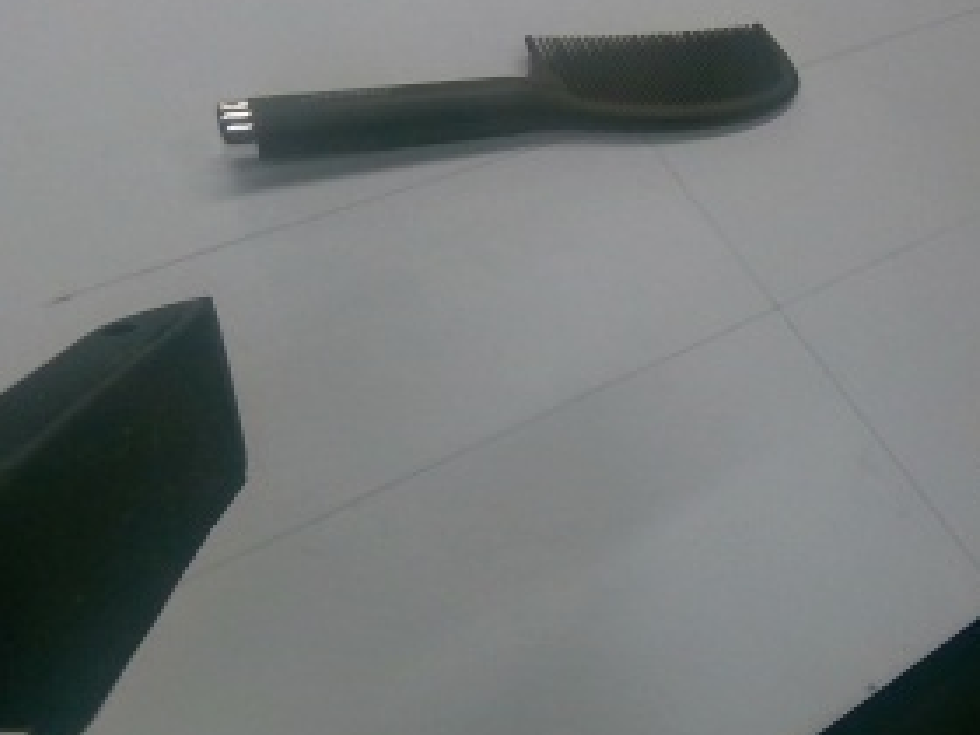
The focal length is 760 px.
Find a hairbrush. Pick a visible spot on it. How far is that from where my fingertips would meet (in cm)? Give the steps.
Where the fingertips would meet: at (600, 363), depth ≈ 10.8 cm
Hairbrush: at (526, 92), depth ≈ 26.2 cm
Forward = object depth - fingertip depth = 26.2 - 10.8 = 15.4 cm
Right of the fingertips ≈ -1.9 cm
Down from the fingertips ≈ -10.0 cm
Distance = √(forward² + right² + down²) = √(15.4² + (-1.9)² + (-10.0)²) = 18.5 cm
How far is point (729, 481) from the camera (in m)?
0.22
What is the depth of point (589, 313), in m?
0.24
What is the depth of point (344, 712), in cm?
17.6
